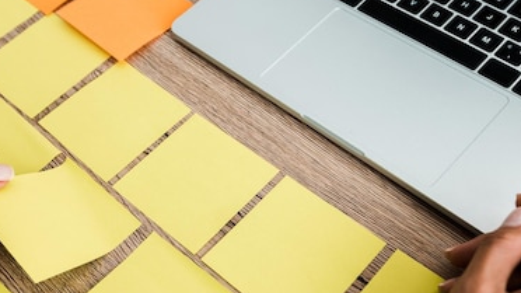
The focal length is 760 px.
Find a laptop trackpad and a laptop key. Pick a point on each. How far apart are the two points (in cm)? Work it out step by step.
Laptop trackpad: pixel (383, 97), depth ≈ 40.2 cm
Laptop key: pixel (423, 32), depth ≈ 41.5 cm
Difference in the image plane ≈ 4.5 cm
Depth difference = 41.5 - 40.2 = 1.3 cm
Total distance = √(difference in the image plane² + depth difference²) = √(4.5² + 1.3²) = 4.7 cm
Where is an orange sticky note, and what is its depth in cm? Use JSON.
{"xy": [125, 13], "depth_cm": 47.0}
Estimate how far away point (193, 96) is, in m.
0.44
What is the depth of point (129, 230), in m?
0.40
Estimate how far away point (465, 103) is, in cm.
39.3
